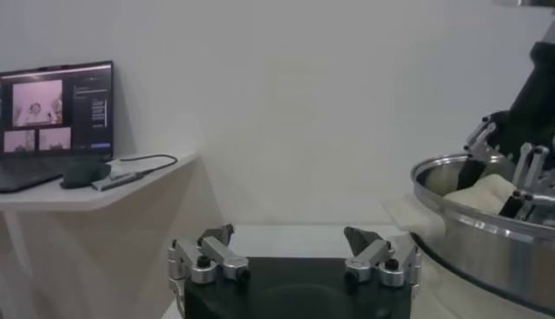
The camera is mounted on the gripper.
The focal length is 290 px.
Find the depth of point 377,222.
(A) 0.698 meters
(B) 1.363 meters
A
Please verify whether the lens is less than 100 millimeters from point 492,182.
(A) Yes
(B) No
B
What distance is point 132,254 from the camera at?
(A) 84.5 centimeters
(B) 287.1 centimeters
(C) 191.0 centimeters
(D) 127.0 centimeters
A
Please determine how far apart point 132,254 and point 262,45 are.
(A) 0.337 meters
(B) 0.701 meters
B
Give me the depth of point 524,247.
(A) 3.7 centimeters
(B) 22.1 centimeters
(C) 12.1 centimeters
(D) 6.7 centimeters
B
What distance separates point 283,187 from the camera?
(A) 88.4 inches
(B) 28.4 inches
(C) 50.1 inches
B
